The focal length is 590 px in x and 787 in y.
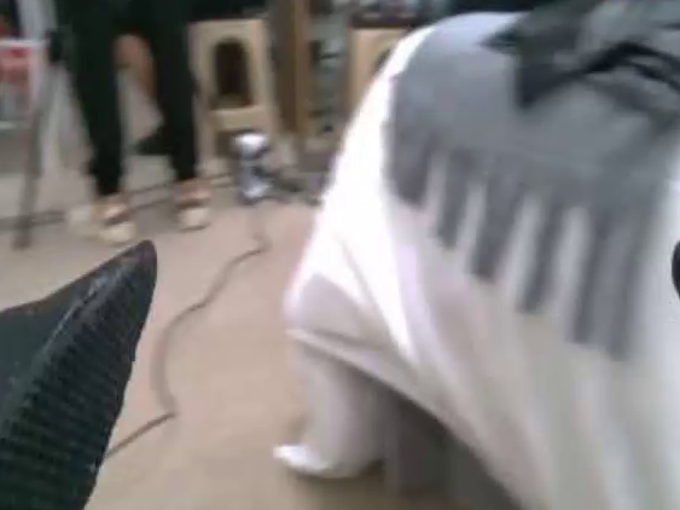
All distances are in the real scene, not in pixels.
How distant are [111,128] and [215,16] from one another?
0.90 meters

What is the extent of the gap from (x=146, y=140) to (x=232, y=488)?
194.7 cm

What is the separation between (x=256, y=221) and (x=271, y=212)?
86mm

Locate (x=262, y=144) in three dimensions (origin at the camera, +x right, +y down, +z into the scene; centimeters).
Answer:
(-29.7, -32.3, 231.1)

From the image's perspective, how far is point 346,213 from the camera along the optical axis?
0.81 meters

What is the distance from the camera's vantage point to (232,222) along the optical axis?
204.1 cm

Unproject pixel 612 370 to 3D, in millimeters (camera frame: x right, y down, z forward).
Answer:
(184, 58, 389)

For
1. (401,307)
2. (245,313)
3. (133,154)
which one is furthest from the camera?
(133,154)

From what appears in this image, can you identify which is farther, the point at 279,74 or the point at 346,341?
the point at 279,74

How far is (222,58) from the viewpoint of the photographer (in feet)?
8.99

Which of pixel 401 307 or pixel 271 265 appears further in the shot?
pixel 271 265

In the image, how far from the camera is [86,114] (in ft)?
5.97

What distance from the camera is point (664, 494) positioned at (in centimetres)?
35.2

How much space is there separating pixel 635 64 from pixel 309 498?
733 millimetres

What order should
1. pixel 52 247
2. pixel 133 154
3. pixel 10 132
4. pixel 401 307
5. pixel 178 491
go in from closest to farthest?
pixel 401 307 → pixel 178 491 → pixel 52 247 → pixel 133 154 → pixel 10 132

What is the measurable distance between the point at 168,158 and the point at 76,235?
34.6 cm

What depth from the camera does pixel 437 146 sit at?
0.64 m

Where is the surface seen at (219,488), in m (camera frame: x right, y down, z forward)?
(-0.200, 0.293, 0.992)

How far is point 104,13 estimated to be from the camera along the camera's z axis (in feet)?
5.82

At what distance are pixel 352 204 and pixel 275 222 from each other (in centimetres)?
125.9

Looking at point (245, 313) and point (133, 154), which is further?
point (133, 154)

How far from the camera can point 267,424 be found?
3.708 ft

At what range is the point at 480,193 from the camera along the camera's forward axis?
553 millimetres
